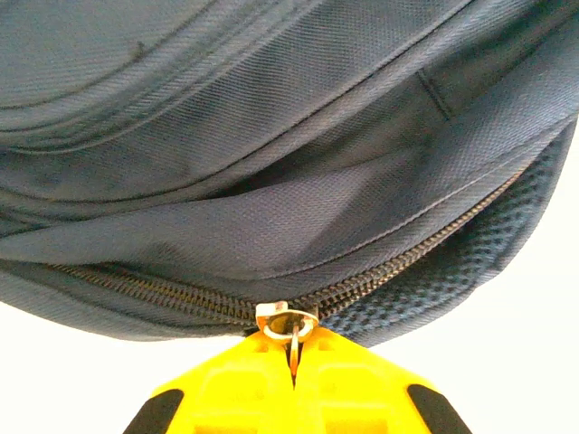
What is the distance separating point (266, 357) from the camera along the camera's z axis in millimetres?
75

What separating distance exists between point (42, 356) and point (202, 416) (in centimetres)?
14.7

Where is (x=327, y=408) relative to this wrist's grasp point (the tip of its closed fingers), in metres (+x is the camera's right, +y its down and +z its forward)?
(0.005, -0.003, -0.035)

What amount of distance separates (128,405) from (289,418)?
15.3 cm

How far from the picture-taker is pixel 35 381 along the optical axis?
6.35 inches

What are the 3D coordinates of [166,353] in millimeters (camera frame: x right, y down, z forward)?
(-61, 68, 173)

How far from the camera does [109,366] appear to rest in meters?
0.169

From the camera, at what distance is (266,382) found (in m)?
0.067

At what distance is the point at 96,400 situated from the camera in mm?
169

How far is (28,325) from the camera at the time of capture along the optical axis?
15.8 cm

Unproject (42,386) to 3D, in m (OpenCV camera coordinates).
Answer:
(-0.114, 0.079, 0.162)

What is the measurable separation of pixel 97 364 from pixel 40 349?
1.00 inches

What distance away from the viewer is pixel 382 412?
0.058 metres

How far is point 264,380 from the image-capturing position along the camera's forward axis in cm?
6.9

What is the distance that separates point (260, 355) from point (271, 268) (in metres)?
0.034

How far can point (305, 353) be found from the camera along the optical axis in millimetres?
76

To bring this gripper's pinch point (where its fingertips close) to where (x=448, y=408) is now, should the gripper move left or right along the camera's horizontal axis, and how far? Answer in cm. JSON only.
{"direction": "right", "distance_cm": 2.4}

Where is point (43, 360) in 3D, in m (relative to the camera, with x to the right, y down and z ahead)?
(-0.113, 0.067, 0.161)

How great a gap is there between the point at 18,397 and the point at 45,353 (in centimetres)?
2.3

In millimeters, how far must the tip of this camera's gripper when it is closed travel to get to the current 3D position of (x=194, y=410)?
40
